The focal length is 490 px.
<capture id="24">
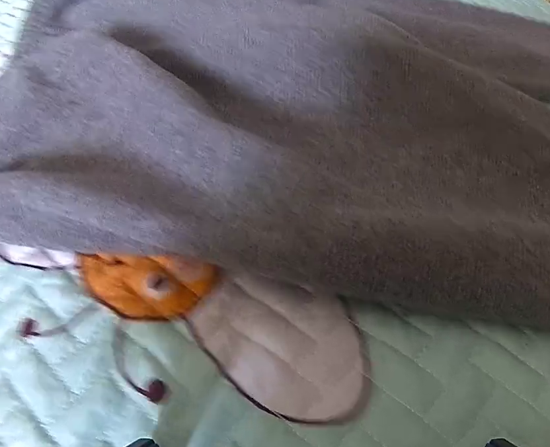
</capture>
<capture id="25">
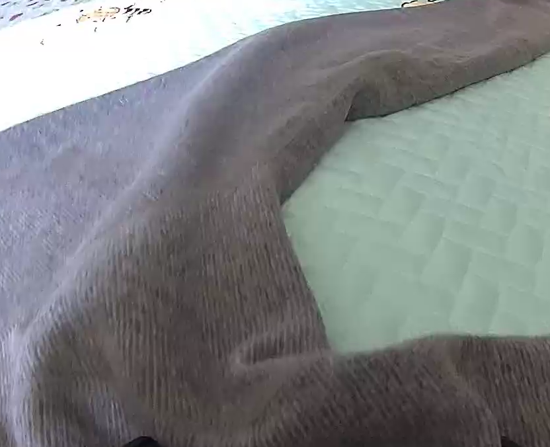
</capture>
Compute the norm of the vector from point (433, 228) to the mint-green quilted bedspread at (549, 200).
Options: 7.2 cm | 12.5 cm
7.2 cm
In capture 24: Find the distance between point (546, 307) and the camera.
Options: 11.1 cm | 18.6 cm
18.6 cm
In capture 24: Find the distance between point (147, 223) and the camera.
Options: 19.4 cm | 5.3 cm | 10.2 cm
19.4 cm
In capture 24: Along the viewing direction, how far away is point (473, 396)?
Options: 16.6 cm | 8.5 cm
16.6 cm
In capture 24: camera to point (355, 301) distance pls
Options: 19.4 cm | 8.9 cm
19.4 cm
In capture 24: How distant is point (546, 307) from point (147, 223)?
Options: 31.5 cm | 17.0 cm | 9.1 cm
17.0 cm
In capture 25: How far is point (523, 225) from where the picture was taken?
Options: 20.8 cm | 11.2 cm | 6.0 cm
20.8 cm
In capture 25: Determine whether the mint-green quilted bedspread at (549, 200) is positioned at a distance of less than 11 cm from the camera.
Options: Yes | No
No
